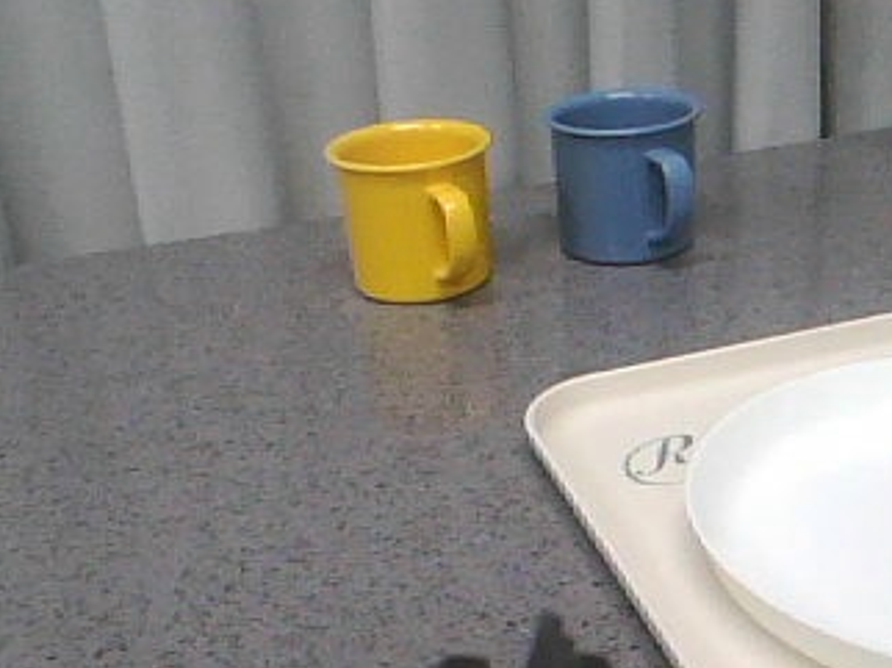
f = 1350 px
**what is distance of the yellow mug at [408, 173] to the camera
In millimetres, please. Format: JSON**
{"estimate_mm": 600}

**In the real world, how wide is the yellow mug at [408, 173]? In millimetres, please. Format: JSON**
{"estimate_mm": 65}

